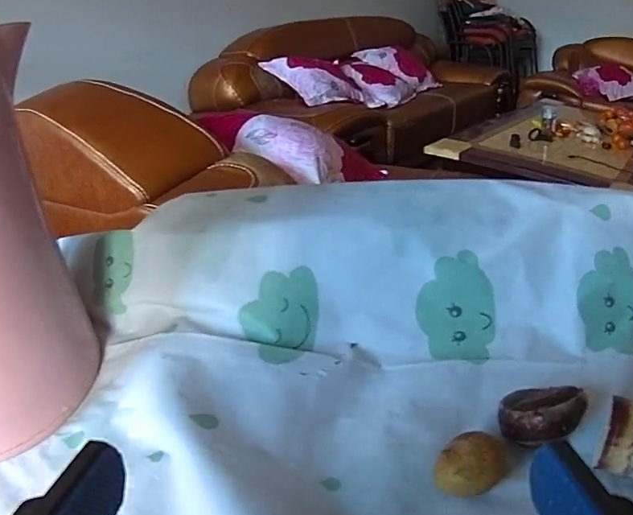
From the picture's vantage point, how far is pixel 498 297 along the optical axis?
0.852 ft

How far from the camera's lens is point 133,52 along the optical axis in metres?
2.19

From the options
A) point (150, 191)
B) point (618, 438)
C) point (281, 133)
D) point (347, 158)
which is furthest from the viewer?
point (347, 158)

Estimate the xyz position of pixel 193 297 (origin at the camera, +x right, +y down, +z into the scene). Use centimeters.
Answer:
(-7.1, 2.2, 27.7)

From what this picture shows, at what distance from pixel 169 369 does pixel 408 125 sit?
227.3 cm

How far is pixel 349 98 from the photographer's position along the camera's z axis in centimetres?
232.0

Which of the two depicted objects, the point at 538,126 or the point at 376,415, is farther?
the point at 538,126

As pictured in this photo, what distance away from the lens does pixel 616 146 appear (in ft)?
5.46

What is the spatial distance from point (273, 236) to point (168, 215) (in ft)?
0.24

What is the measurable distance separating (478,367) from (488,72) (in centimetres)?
355.1

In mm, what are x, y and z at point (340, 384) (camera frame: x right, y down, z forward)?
(12, 62, 236)

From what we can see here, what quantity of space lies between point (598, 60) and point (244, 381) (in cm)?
404.3

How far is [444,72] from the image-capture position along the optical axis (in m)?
3.31

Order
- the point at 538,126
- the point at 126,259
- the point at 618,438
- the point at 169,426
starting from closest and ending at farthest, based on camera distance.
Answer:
the point at 618,438, the point at 169,426, the point at 126,259, the point at 538,126

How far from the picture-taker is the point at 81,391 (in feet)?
0.79

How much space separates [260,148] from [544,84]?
271.9 cm

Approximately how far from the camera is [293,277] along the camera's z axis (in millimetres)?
274

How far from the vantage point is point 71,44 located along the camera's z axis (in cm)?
193.2

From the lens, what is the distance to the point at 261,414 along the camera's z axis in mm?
218

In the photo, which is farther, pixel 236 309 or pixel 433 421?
pixel 236 309

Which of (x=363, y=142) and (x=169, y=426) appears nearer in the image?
(x=169, y=426)

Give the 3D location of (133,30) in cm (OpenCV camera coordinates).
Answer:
(-90.2, -114.4, 215.3)

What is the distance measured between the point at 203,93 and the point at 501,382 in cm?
245.5
